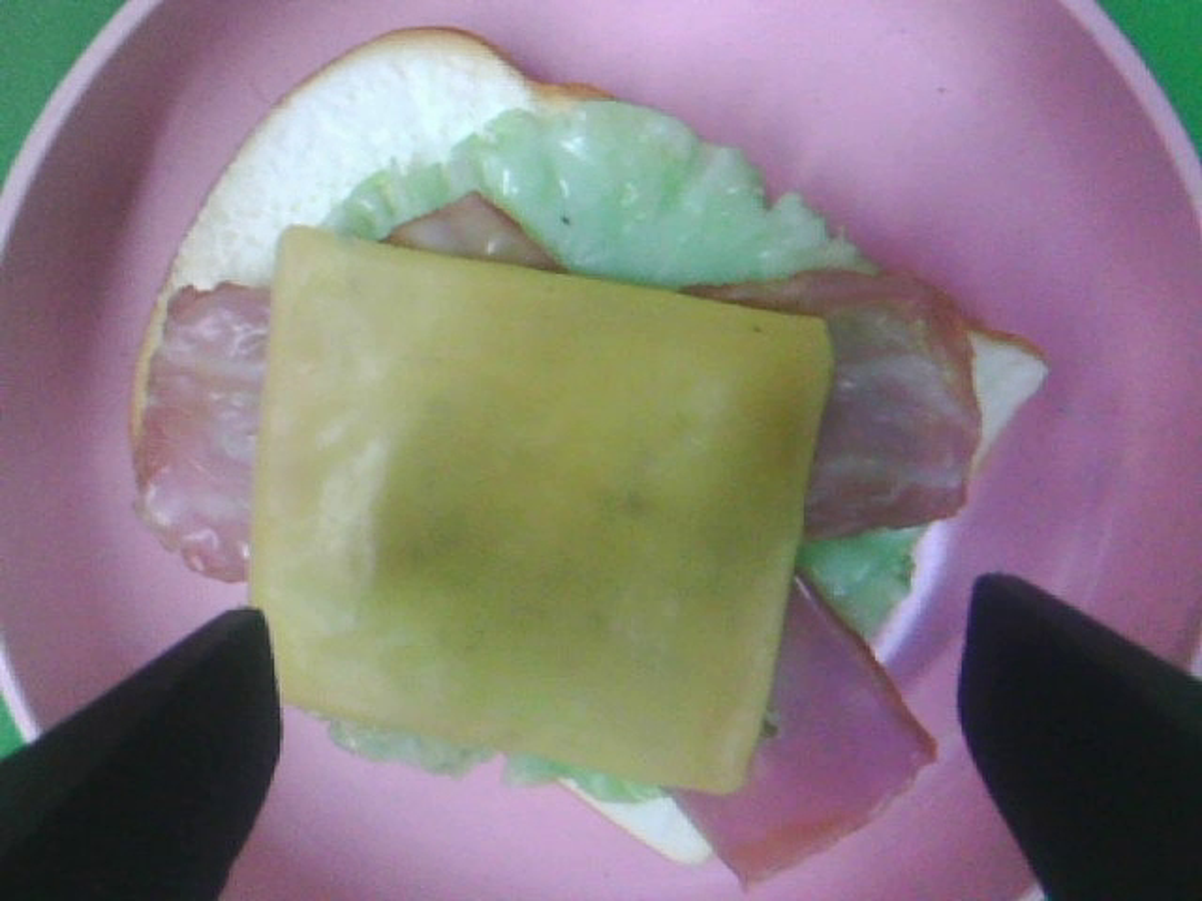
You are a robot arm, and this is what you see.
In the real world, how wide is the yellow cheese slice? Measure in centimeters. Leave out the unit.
8.1
